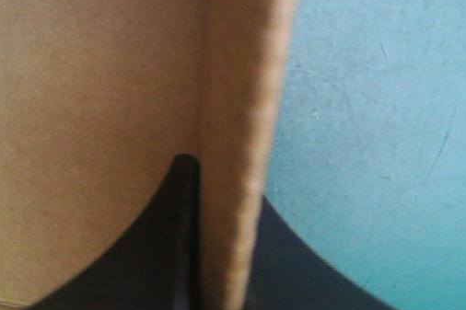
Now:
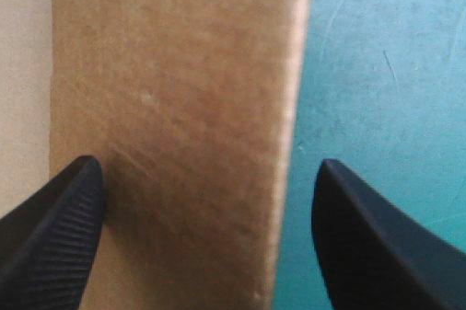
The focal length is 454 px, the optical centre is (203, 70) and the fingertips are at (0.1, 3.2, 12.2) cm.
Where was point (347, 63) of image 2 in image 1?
[353, 48]
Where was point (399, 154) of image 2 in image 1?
[391, 124]
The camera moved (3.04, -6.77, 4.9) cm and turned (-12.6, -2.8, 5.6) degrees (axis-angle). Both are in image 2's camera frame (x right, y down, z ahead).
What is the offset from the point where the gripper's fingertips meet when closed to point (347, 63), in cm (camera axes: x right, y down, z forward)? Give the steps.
Match in image 1: (353, 48)
Lens distortion: small
Corrected for the turn = (353, 48) rotated by (12.6, 2.8, -5.6) degrees = (377, -73)
Parallax in y = -73 - 63 = -136 px
Pixels from centre = -73 - 70 = -143 px
Depth = (focal length * move down - pixels from centre * move ahead) / parallax = (454 * (-6.77) - (-143) * 4.9) / (-136) = (-3073.58 - (-700.7)) / (-136) = -2372.88 / (-136) = 17.4 cm
Right of the camera = (x - centre x) * depth / focal length = (347 - 203) * 17.4 / 454 = 5.5 cm
Down from the camera = (y - centre y) * depth / focal length = (63 - 70) * 17.4 / 454 = -0.3 cm
From the fingertips = (right, down, depth) - fingertips = (5.5, -0.3, 17.4) - (0.1, 3.2, 12.2) = (5.4, -3.5, 5.2) cm
Between the fingers? no
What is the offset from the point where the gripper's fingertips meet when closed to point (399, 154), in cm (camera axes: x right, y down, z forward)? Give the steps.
Match in image 1: (391, 124)
Lens distortion: small
Corrected for the turn = (391, 124) rotated by (12.6, 2.8, -5.6) degrees = (418, 4)
Parallax in y = 4 - 154 = -150 px
Pixels from centre = 4 - 70 = -66 px
Depth = (focal length * move down - pixels from centre * move ahead) / parallax = (454 * (-6.77) - (-66) * 4.9) / (-150) = (-3073.58 - (-323.4)) / (-150) = -2750.18 / (-150) = 18.3 cm
Right of the camera = (x - centre x) * depth / focal length = (399 - 203) * 18.3 / 454 = 7.9 cm
Down from the camera = (y - centre y) * depth / focal length = (154 - 70) * 18.3 / 454 = 3.4 cm
From the fingertips = (right, down, depth) - fingertips = (7.9, 3.4, 18.3) - (0.1, 3.2, 12.2) = (7.8, 0.2, 6.1) cm
Between the fingers? no
